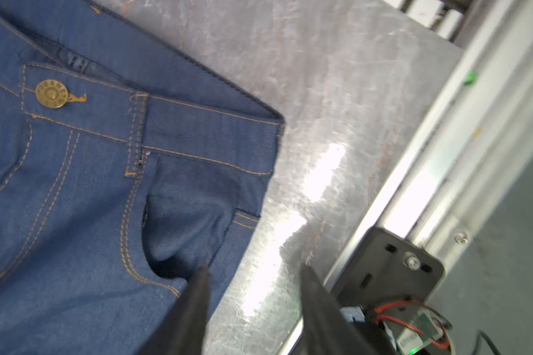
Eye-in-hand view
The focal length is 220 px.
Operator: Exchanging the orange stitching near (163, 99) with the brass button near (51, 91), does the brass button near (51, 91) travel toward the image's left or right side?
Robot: right
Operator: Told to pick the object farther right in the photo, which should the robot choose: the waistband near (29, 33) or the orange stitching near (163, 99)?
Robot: the orange stitching
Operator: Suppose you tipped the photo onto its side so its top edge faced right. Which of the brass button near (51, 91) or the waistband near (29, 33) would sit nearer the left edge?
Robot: the brass button
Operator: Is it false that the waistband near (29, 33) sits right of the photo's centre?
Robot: yes
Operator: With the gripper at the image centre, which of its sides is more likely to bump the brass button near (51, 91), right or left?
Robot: left
